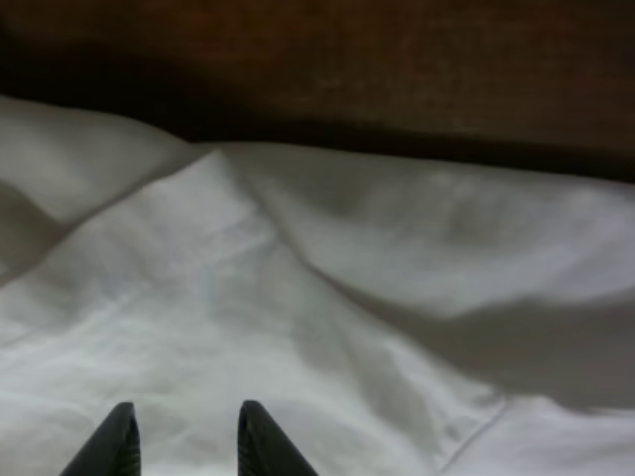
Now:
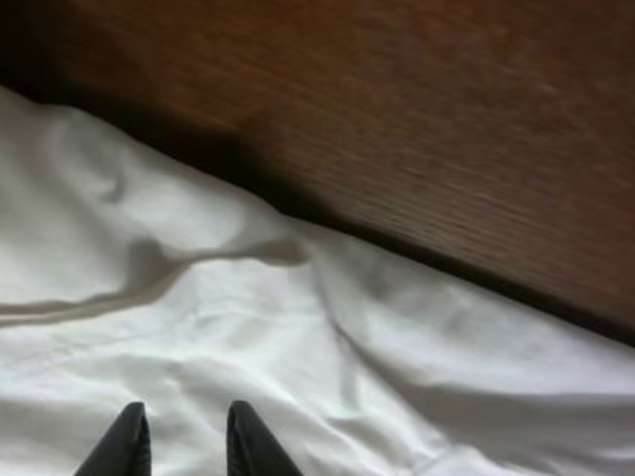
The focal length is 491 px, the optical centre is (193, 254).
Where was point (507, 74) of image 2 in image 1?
out of view
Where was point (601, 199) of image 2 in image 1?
[193, 39]
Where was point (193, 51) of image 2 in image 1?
out of view
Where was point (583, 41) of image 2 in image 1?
out of view
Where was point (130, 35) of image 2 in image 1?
out of view
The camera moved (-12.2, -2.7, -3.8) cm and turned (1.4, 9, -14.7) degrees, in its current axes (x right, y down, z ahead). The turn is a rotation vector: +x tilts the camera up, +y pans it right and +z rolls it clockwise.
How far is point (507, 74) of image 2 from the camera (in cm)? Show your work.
In image 1: out of view, so can't triangulate
Estimated depth ≈ 12.4 cm
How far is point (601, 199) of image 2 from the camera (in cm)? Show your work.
In image 1: (193, 39)
Lens distortion: small
Corrected for the turn = (193, 39) rotated by (-1.4, -9, 14.7) degrees = (170, 49)
Parallax in x = 170 - 601 = -431 px
Pixels from centre = 170 - 193 = -23 px
Depth = (focal length · move right - pixels from centre · move ahead) / parallax = (491 · (-12.2) - (-23) · (-3.8)) / (-431) = (-5990.2 - 87.4) / (-431) = -6077.6 / (-431) = 14.1 cm
